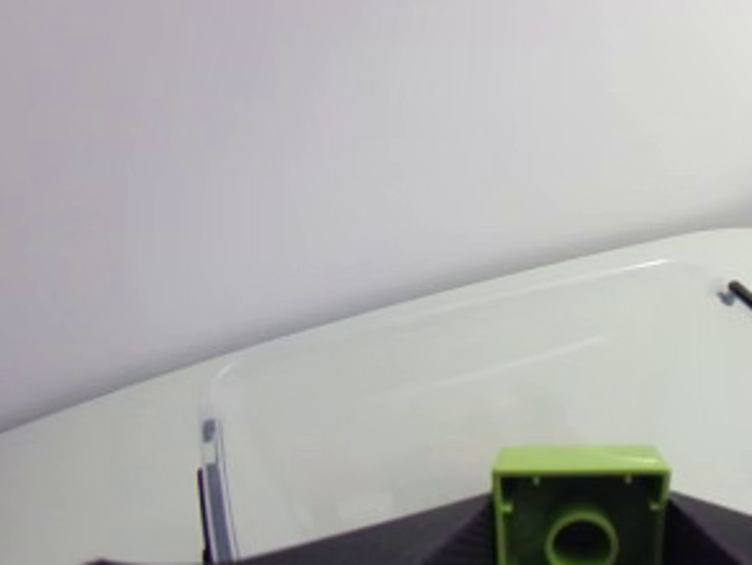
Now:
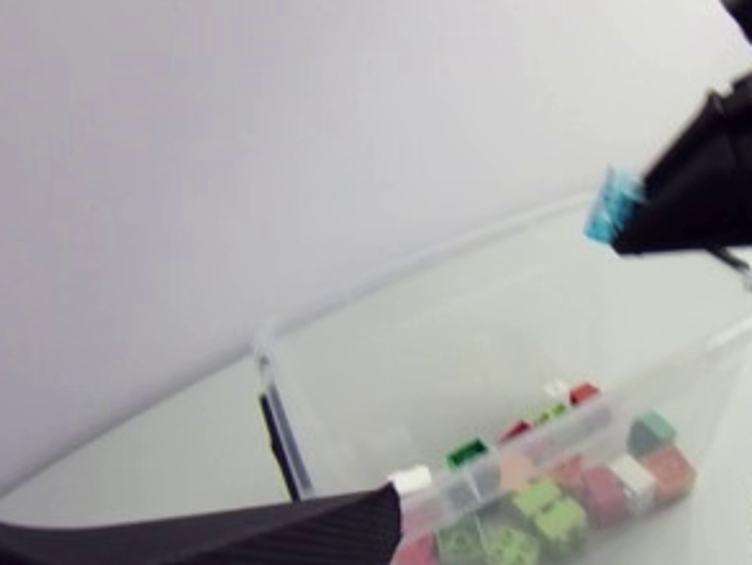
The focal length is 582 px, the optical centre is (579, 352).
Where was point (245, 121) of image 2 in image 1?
[253, 79]
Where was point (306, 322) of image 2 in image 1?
[276, 373]
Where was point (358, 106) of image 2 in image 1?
[392, 84]
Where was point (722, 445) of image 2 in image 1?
out of view
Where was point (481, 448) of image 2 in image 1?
hidden
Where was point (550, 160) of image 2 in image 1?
[600, 186]
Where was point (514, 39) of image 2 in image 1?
[588, 40]
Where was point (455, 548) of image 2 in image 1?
out of view
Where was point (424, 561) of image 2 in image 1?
out of view
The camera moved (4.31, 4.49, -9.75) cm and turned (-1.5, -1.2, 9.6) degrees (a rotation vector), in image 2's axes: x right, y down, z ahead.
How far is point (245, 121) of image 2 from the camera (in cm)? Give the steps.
Match in image 1: (253, 79)
Lens distortion: too large to triangulate
Depth: about 47.2 cm
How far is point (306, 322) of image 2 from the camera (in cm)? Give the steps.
Match in image 1: (276, 373)
Lens distortion: too large to triangulate
Depth: about 34.1 cm
